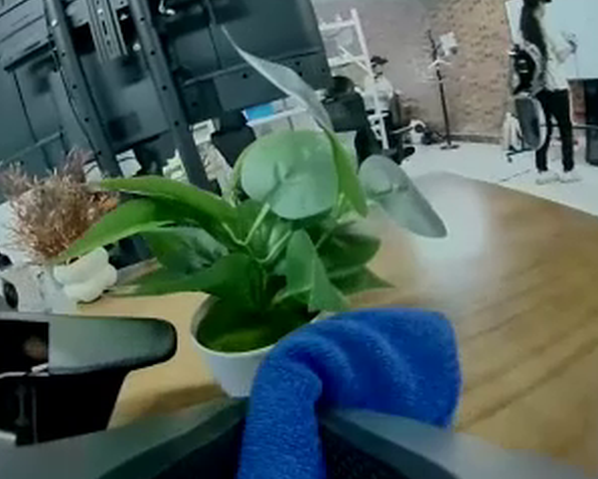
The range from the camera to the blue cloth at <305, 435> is 82 mm.
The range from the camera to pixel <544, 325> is 199 mm.
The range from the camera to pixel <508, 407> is 153 mm.
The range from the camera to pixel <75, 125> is 671 mm.
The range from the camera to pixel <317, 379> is 96 mm.
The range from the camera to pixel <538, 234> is 315 mm.
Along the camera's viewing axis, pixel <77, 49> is 597 mm out.
